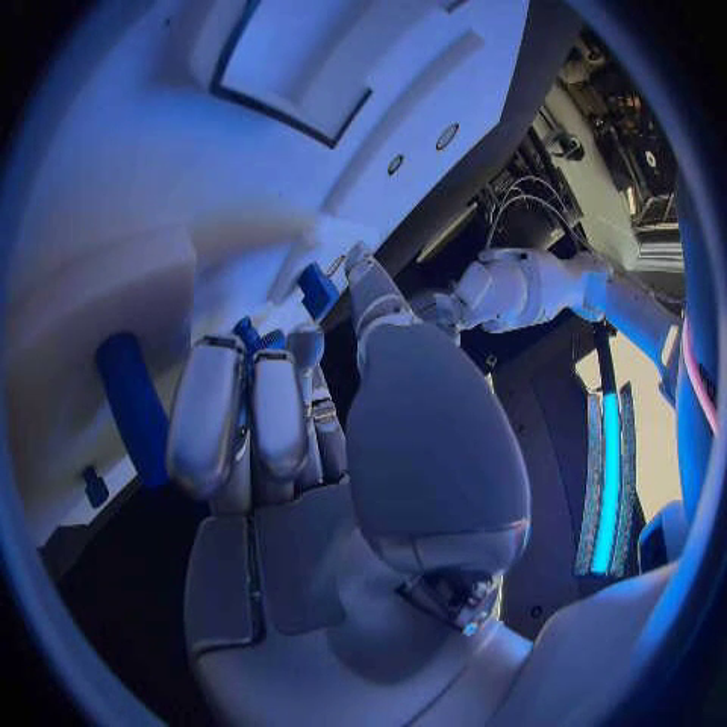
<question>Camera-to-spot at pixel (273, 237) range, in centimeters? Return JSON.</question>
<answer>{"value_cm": 9.2}</answer>
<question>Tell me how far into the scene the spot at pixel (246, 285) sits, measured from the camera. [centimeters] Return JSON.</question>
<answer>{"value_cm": 10.4}</answer>
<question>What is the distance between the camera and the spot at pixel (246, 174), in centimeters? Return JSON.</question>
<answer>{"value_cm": 5.4}</answer>
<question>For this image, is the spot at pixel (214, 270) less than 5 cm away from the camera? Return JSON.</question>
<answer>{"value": false}</answer>
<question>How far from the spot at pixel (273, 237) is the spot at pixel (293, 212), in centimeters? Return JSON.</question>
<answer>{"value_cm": 1.4}</answer>
